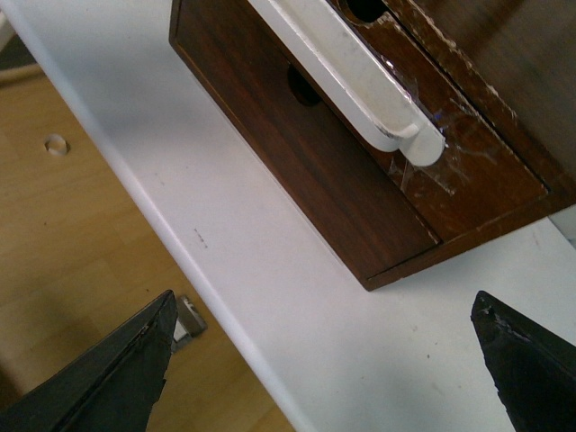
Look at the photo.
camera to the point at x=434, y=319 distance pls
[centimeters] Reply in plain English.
The depth of the point at x=434, y=319 is 38.4cm.
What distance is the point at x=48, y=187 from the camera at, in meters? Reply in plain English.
The point at x=48, y=187 lies at roughly 1.065m from the camera.
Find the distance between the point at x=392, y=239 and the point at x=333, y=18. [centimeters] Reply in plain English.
Between the point at x=392, y=239 and the point at x=333, y=18, the distance is 17.1cm.
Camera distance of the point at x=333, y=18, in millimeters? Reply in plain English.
The camera sees the point at x=333, y=18 at a depth of 232mm.
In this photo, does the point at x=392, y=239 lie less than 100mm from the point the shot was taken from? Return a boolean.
False
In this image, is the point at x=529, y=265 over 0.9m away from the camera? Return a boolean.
False
